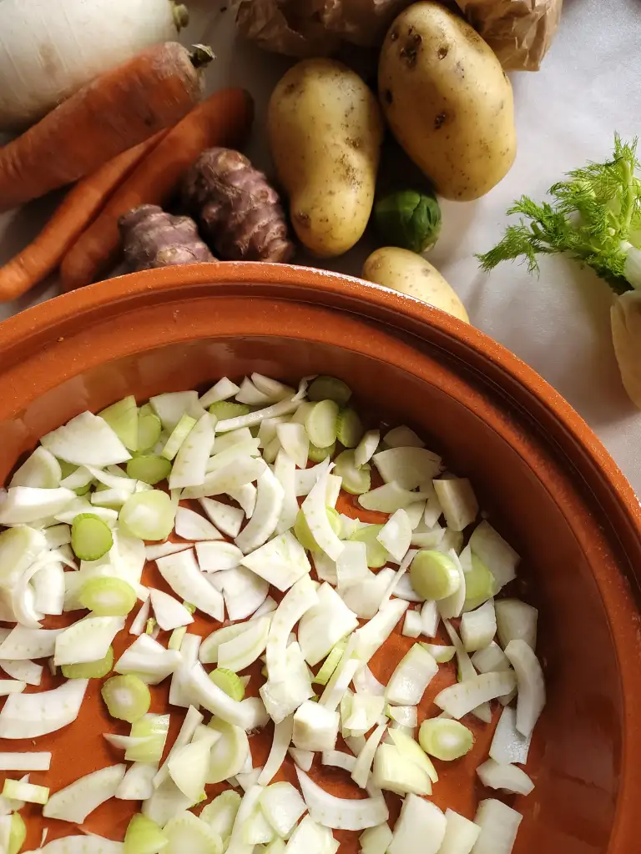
Compute the real length of the chopped fennel @ 527,685. Roughly is fine.
close to 42 mm
What length does the small potato @ 325,153 have? Roughly is fine.
I'd put the small potato @ 325,153 at 92 mm.
Could a parallel gripper set to 20 mm close around the small potato @ 325,153? Yes or no?
No.
width of the jerusalem artichoke @ 236,208? Roughly is fine.
I'd put it at 38 mm.
Estimate the brussels sprout's real width, not how big it looks in the image. Roughly is fine.
roughly 33 mm
